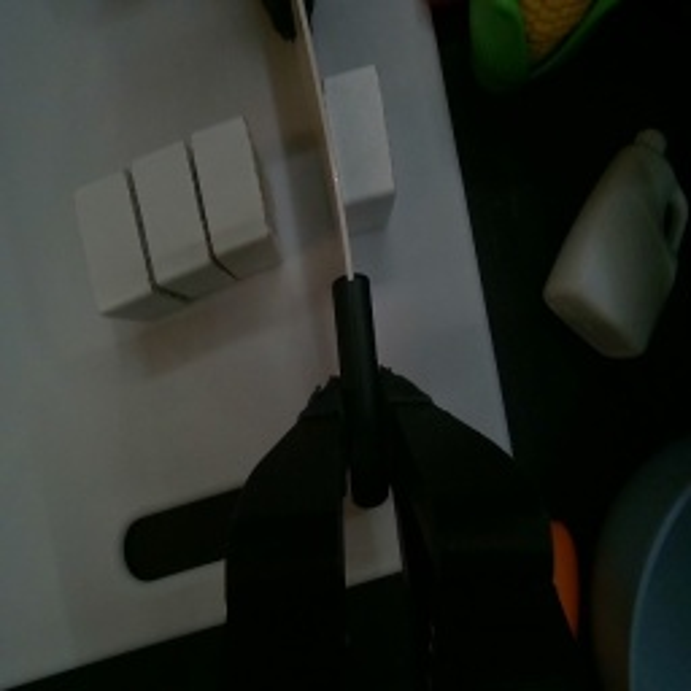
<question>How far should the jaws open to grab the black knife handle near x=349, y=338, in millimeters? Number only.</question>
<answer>11</answer>
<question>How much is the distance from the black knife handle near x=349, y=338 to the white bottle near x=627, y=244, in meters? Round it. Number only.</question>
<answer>0.12</answer>
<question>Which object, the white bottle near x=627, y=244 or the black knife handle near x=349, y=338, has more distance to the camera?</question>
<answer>white bottle</answer>
